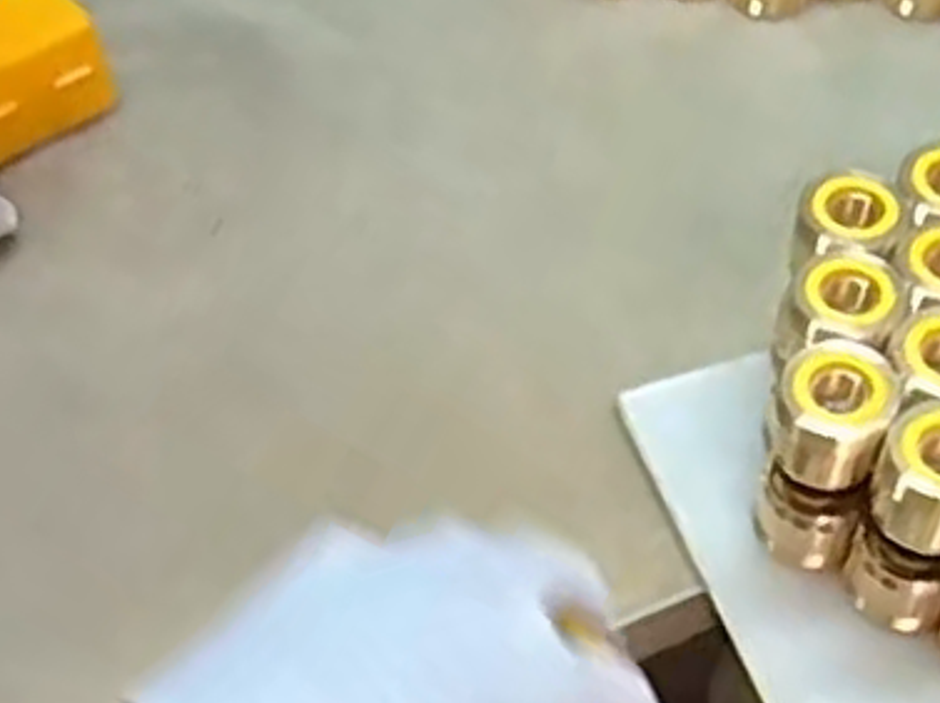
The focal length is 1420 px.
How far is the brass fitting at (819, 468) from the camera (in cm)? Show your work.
Edge pixels: (855, 342), (777, 559)
Physical size ≈ 8.4 cm
Apparent size = √((855 - 777)² + (559 - 342)²) = 231 px
Distance from the camera = focal length × physical size / apparent size = 1420 × 8.4 / 231 = 51.6 cm
